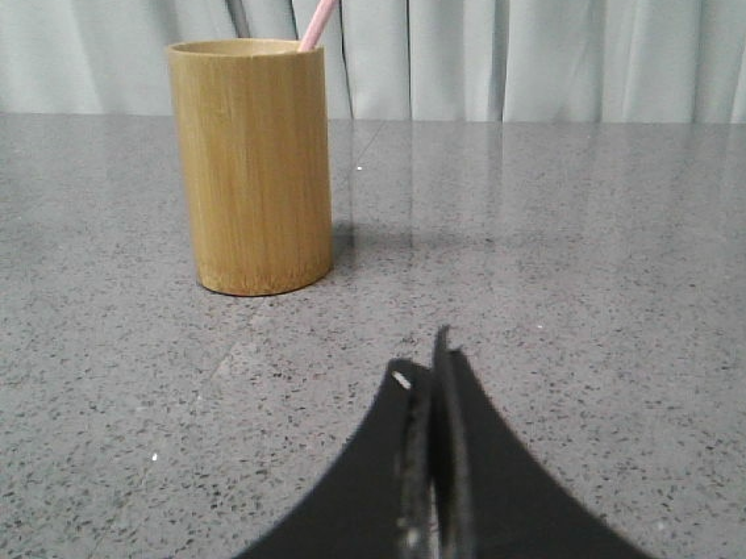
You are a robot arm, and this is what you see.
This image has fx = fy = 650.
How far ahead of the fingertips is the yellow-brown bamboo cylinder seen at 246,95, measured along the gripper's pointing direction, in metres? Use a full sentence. In the pointing direction, the distance still to close between the jaws and the yellow-brown bamboo cylinder seen at 246,95 is 0.222 metres.
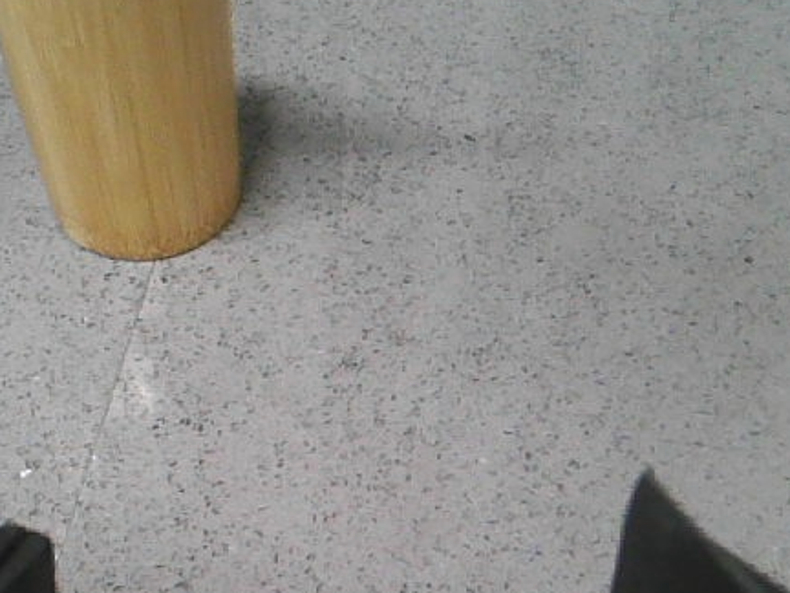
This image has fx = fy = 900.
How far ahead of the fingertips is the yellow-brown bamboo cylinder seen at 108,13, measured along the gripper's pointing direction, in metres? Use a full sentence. In the pointing direction, the distance still to close between the jaws and the yellow-brown bamboo cylinder seen at 108,13 is 0.190 metres.
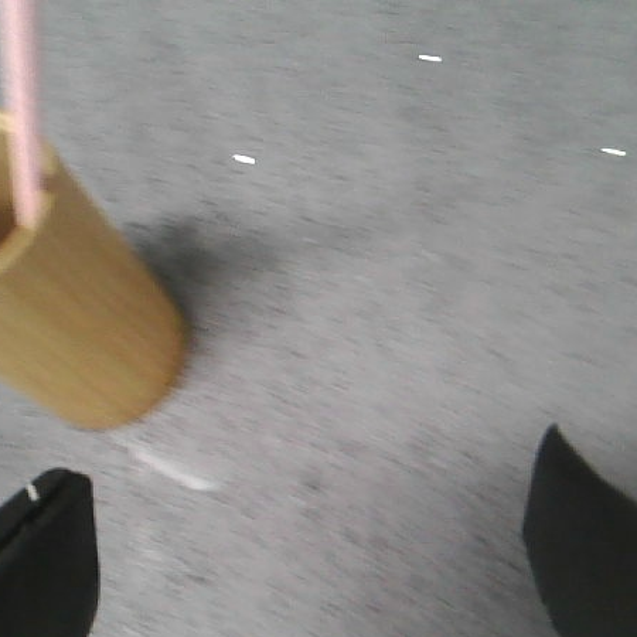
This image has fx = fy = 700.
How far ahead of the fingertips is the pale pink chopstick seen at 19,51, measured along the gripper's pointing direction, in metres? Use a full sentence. In the pointing direction, the distance still to close between the jaws and the pale pink chopstick seen at 19,51 is 0.106 metres.
